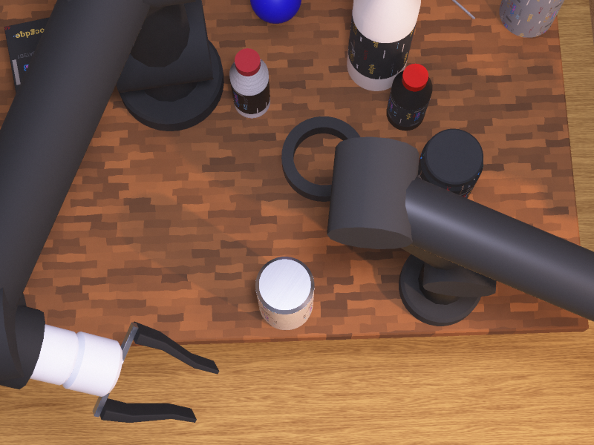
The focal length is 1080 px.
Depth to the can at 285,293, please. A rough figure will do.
1.2 metres

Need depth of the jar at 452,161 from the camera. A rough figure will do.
1.2 metres

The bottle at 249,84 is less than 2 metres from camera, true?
yes

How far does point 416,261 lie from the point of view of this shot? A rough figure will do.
1.3 metres

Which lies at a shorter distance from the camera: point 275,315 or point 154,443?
point 275,315

